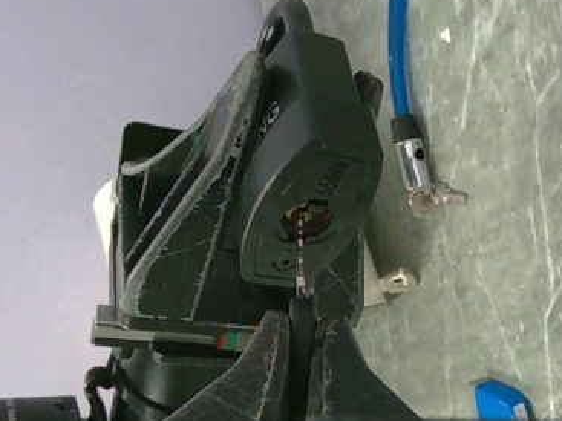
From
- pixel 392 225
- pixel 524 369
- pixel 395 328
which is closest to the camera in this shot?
pixel 524 369

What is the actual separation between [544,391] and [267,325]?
1.327ft

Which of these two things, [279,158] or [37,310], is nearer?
[279,158]

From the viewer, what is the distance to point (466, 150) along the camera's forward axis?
49.2 cm

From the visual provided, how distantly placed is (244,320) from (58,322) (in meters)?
0.55

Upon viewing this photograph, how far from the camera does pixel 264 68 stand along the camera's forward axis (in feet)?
0.59

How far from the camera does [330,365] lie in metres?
0.10

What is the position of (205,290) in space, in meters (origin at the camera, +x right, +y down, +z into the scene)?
(-0.022, 0.024, 0.197)

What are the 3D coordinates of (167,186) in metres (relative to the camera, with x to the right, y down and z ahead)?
(-0.040, -0.008, 0.241)

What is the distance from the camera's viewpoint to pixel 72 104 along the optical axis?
2.480 ft

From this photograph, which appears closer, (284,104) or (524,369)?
(284,104)

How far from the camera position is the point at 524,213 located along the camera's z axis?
44.6cm

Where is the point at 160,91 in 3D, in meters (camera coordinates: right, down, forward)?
(-0.137, -0.137, 0.788)

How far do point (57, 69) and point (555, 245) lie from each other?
1.866ft

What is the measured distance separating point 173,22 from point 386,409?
77.8 centimetres

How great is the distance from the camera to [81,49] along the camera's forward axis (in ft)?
2.53

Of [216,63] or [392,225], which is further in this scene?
[216,63]

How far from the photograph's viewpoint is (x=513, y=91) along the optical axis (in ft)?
1.41

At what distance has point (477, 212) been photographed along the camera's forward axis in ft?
1.63

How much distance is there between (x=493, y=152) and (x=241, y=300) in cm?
31.3

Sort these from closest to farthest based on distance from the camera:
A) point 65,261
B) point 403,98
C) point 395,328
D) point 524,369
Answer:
1. point 524,369
2. point 403,98
3. point 395,328
4. point 65,261

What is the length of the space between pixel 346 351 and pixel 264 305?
0.10 meters

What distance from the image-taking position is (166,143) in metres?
0.32
